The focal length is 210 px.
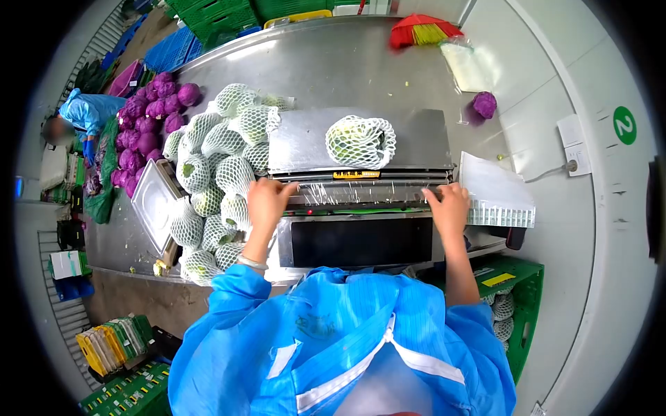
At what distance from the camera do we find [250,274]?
0.38 m

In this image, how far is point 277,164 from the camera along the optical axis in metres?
0.52

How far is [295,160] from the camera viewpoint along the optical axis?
52.0 cm

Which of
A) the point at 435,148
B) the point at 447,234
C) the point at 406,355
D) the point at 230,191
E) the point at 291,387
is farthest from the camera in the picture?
the point at 230,191

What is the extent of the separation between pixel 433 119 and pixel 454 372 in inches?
22.55

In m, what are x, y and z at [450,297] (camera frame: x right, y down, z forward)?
(0.245, 0.192, 0.389)

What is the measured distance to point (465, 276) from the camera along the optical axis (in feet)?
1.19

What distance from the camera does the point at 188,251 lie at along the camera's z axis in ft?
1.95

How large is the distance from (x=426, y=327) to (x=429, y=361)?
0.04 meters

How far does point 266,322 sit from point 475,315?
365mm

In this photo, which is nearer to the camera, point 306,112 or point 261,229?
point 261,229

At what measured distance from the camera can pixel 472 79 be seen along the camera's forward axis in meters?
0.65

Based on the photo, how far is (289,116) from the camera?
1.739ft

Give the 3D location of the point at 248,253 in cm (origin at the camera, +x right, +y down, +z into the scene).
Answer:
(-17.8, 8.7, 39.8)

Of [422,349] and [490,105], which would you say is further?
[490,105]

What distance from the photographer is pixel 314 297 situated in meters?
0.28

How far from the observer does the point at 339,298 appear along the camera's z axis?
234 mm

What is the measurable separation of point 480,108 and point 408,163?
470mm

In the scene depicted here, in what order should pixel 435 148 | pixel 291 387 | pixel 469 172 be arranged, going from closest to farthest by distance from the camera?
pixel 291 387, pixel 435 148, pixel 469 172

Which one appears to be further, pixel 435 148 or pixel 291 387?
pixel 435 148

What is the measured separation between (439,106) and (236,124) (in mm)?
734

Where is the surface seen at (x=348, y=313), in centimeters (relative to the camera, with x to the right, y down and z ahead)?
(1.1, 11.2, 21.1)

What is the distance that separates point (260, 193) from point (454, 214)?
1.372 ft
